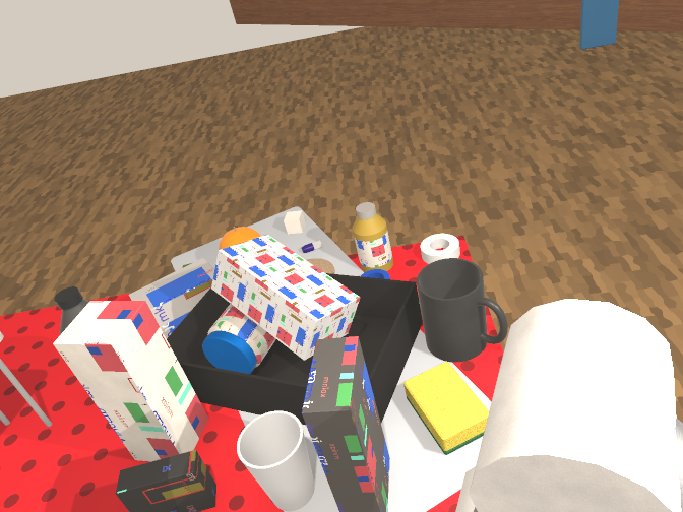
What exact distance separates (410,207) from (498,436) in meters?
2.107

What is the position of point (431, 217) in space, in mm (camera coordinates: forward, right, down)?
(2259, 364, -154)

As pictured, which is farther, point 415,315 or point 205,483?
point 415,315

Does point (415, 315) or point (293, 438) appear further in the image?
point (415, 315)

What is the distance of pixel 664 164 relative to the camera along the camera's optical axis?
2.230 metres

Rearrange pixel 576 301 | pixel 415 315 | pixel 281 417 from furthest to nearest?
pixel 415 315
pixel 281 417
pixel 576 301

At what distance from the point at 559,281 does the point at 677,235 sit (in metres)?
0.468

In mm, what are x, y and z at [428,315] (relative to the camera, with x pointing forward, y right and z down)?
(700, 109, 74)

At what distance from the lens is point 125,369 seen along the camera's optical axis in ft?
1.942

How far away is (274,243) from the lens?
0.767 meters

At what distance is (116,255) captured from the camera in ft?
8.287

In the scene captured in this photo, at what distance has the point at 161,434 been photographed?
0.657 metres

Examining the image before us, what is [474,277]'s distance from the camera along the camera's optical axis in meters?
0.720

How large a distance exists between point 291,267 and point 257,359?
136mm

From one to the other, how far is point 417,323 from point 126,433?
38.6cm

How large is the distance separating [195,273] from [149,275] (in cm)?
155.6

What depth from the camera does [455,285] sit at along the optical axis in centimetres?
75.1

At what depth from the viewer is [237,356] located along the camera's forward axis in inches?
29.32

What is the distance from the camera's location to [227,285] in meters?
0.727

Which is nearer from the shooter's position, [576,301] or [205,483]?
[576,301]

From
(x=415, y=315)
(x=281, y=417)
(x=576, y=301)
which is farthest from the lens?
(x=415, y=315)

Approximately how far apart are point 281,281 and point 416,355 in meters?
0.209

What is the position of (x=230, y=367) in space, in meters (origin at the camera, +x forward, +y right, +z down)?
(0.769, -0.149, 0.150)
